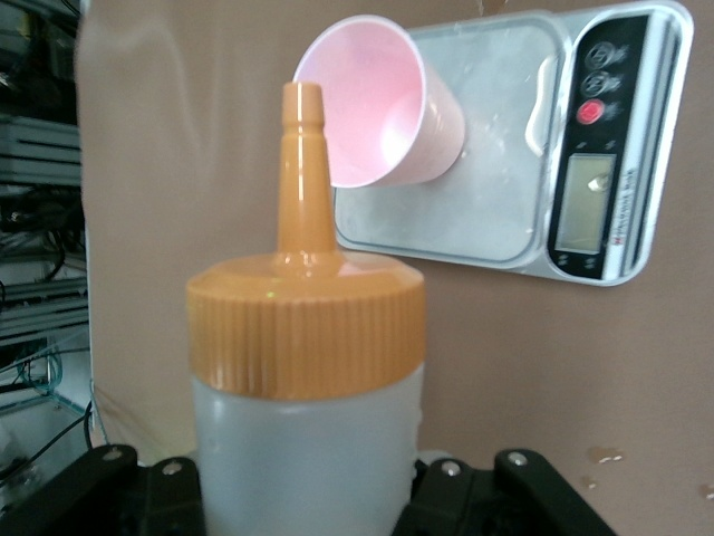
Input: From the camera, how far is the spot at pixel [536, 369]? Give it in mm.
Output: 287mm.
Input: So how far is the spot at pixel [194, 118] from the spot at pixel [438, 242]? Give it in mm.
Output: 306mm.
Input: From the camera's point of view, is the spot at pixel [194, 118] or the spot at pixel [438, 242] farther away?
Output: The spot at pixel [194, 118].
